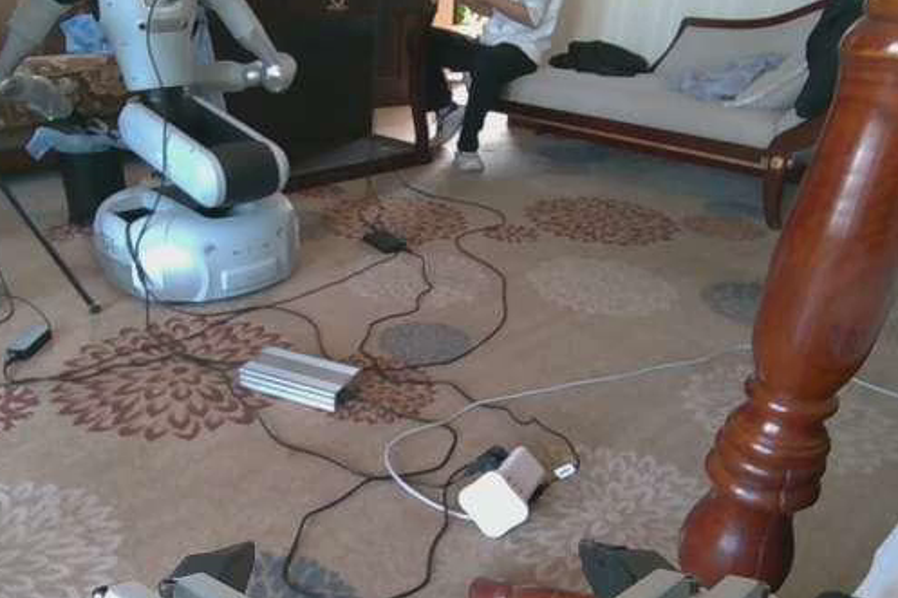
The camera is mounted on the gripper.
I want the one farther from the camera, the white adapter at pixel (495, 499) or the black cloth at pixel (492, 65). The black cloth.
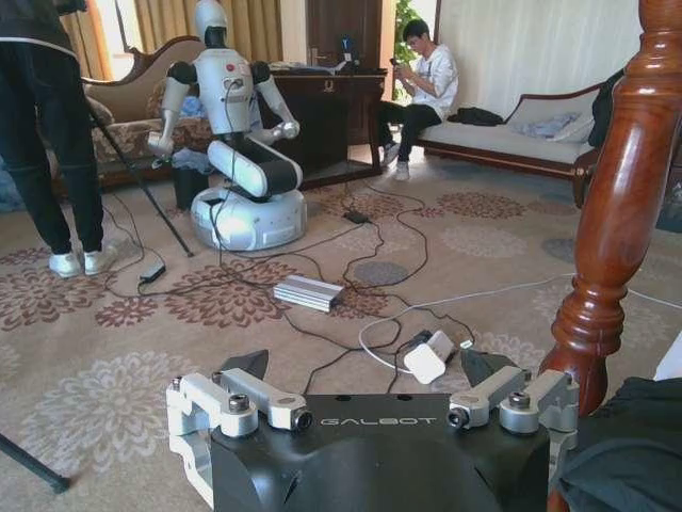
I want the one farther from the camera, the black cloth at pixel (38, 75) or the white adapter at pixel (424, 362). The black cloth.
